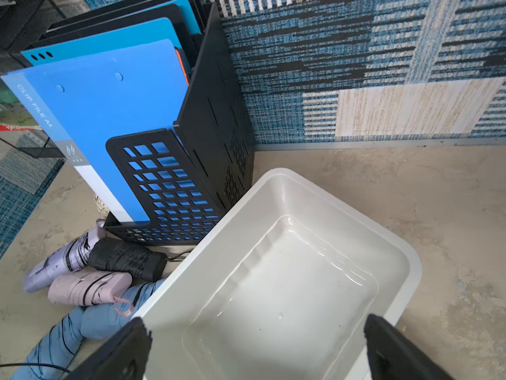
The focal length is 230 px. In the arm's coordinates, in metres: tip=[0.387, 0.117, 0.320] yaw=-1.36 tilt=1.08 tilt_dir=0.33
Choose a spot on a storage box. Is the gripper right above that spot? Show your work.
Storage box: pixel (237, 239)
Spot straight below the gripper: (299, 360)
Error right in the image ≈ -0.073 m
Error up in the image ≈ 0.139 m
Image right, in the arm's axes = (cos(yaw), sin(yaw)) = (cos(-1.36), sin(-1.36)) = (0.209, -0.978)
Image up, in the arm's axes = (-sin(yaw), cos(yaw)) = (0.978, 0.209)
Move = error right × image right + error up × image up = -0.073 × (0.209, -0.978) + 0.139 × (0.978, 0.209) = (0.121, 0.100) m
New position = tip + move = (0.387, 0.117) + (0.121, 0.100) = (0.508, 0.217) m
Length of the move = √(0.121² + 0.100²) = 0.157 m
Lined up (within 0.02 m)? 0.157 ≥ 0.02, so no
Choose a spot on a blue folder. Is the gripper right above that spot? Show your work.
Blue folder: pixel (103, 115)
Spot straight below the gripper: (299, 360)
Error right in the image ≈ -0.215 m
Error up in the image ≈ 0.240 m
Image right, in the arm's axes = (cos(yaw), sin(yaw)) = (cos(-1.36), sin(-1.36)) = (0.209, -0.978)
Image up, in the arm's axes = (-sin(yaw), cos(yaw)) = (0.978, 0.209)
Move = error right × image right + error up × image up = -0.215 × (0.209, -0.978) + 0.240 × (0.978, 0.209) = (0.190, 0.260) m
New position = tip + move = (0.387, 0.117) + (0.190, 0.260) = (0.577, 0.377) m
Length of the move = √(0.190² + 0.260²) = 0.322 m
Lined up (within 0.02 m)? 0.322 ≥ 0.02, so no
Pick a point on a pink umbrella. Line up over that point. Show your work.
Pink umbrella: pixel (89, 289)
Spot straight below the gripper: (299, 360)
Error right in the image ≈ -0.362 m
Error up in the image ≈ 0.096 m
Image right, in the arm's axes = (cos(yaw), sin(yaw)) = (cos(-1.36), sin(-1.36)) = (0.209, -0.978)
Image up, in the arm's axes = (-sin(yaw), cos(yaw)) = (0.978, 0.209)
Move = error right × image right + error up × image up = -0.362 × (0.209, -0.978) + 0.096 × (0.978, 0.209) = (0.018, 0.374) m
New position = tip + move = (0.387, 0.117) + (0.018, 0.374) = (0.405, 0.491) m
Length of the move = √(0.018² + 0.374²) = 0.374 m
Lined up before moving (within 0.02 m)? 0.374 ≥ 0.02, so no
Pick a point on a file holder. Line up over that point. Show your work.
File holder: pixel (166, 190)
Spot straight below the gripper: (299, 360)
Error right in the image ≈ -0.150 m
Error up in the image ≈ 0.173 m
Image right, in the arm's axes = (cos(yaw), sin(yaw)) = (cos(-1.36), sin(-1.36)) = (0.209, -0.978)
Image up, in the arm's axes = (-sin(yaw), cos(yaw)) = (0.978, 0.209)
Move = error right × image right + error up × image up = -0.150 × (0.209, -0.978) + 0.173 × (0.978, 0.209) = (0.138, 0.183) m
New position = tip + move = (0.387, 0.117) + (0.138, 0.183) = (0.525, 0.300) m
Length of the move = √(0.138² + 0.183²) = 0.229 m
Lined up before moving (within 0.02 m)? 0.229 ≥ 0.02, so no
